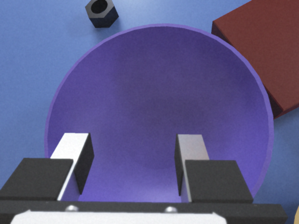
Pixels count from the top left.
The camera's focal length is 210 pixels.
I'm wondering how far point (x=72, y=42) is from the nut at pixel (x=103, y=17). (in centimetres) 5.1 centimeters
Quick one: depth of the nut at pixel (x=103, y=17)? (in centimetres) 23.6 centimeters
Work out which of point (x=72, y=42) and the bowl at pixel (x=157, y=104) is closer to the camera. The bowl at pixel (x=157, y=104)
Could you estimate how far point (x=11, y=107) is from the camera? (in centimetres) 24.5 centimeters
How far back from the lens is point (x=286, y=134)? (in centimetres) 17.8 centimeters
Looking at this photo, what's the depth of point (x=255, y=148)? (in centimetres) 14.4 centimeters
From the camera, how far is point (x=127, y=0)? (in centimetres) 26.0 centimeters
Say the depth of point (x=81, y=98). (in centimetres) 19.5 centimeters
